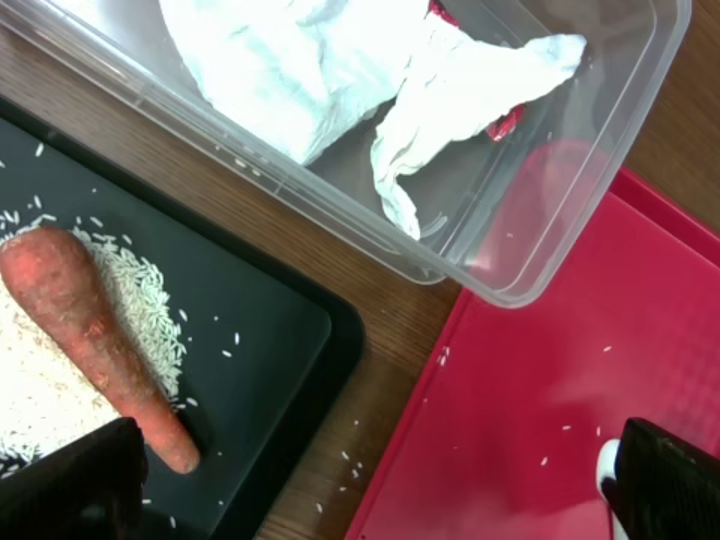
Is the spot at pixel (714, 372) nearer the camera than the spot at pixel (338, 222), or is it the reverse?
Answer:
Pretty sure it's the spot at pixel (338, 222).
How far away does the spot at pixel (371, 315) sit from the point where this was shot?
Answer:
Estimated at 12 in.
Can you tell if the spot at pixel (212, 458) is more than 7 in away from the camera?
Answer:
Yes.
